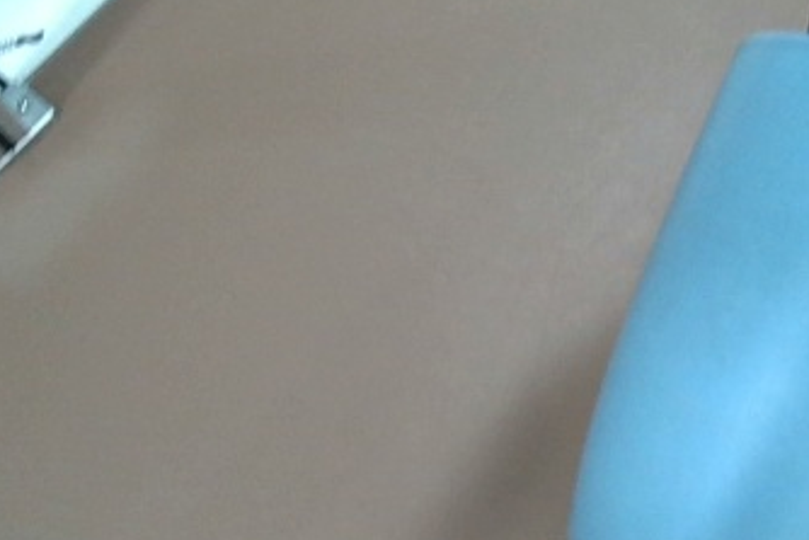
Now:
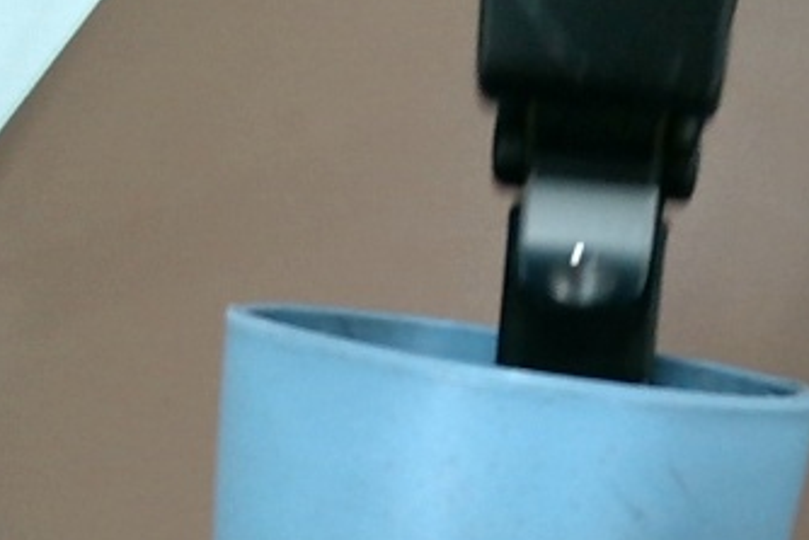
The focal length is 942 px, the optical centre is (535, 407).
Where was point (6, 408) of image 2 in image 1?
[134, 211]
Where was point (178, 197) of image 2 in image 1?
[318, 45]
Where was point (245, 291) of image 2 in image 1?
[370, 145]
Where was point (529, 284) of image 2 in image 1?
moved
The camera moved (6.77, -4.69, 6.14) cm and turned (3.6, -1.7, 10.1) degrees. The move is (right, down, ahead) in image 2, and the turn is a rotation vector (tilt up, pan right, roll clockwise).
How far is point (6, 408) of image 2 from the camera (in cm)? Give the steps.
In image 1: (134, 211)
Lens distortion: small
With the camera's turn undone = (134, 211) rotated by (-3.6, 1.7, -10.1) degrees = (147, 343)
Shift in x = 147 - 6 = 141 px
Pixels from centre = 147 - 535 = -388 px
Depth = (focal length * move right - pixels from centre * move ahead) / shift = (942 * 6.77 - (-388) * 6.14) / 141 = (6377.34 - (-2382.32)) / 141 = 8759.66 / 141 = 62.1 cm
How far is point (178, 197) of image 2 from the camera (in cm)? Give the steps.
In image 1: (318, 45)
Lens distortion: small
With the camera's turn undone = (318, 45) rotated by (-3.6, 1.7, -10.1) degrees = (298, 153)
Shift in x = 298 - 178 = 120 px
Pixels from centre = 298 - 535 = -237 px
Depth = (focal length * move right - pixels from centre * move ahead) / shift = (942 * 6.77 - (-237) * 6.14) / 120 = (6377.34 - (-1455.18)) / 120 = 7832.52 / 120 = 65.3 cm
